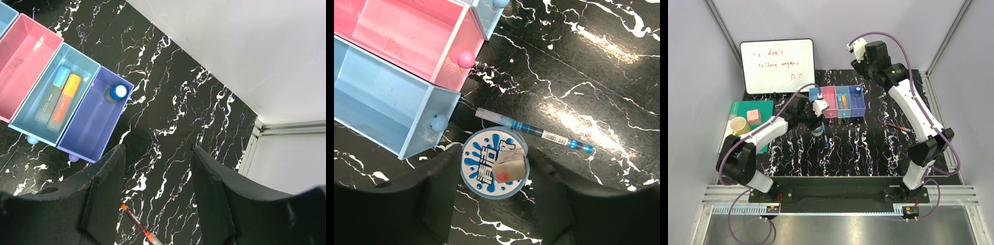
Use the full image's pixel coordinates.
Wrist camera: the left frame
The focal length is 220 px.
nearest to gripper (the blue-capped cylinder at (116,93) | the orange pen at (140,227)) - the blue-capped cylinder
